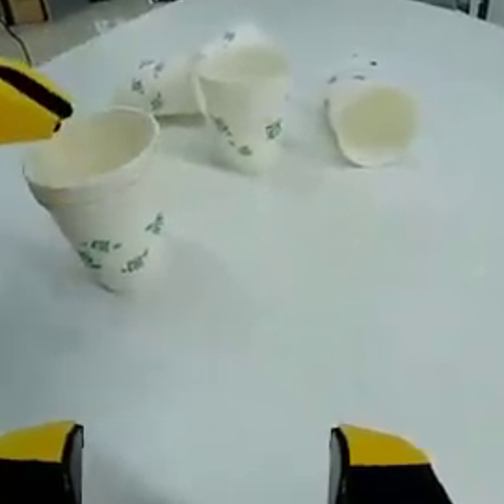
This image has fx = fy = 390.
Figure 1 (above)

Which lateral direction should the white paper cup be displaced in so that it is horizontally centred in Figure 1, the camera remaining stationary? right
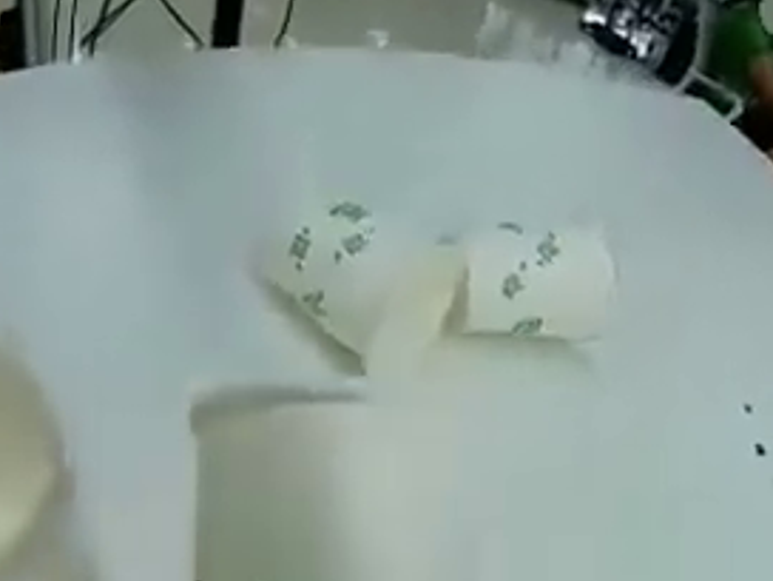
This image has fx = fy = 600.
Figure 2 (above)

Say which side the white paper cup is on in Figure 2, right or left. right
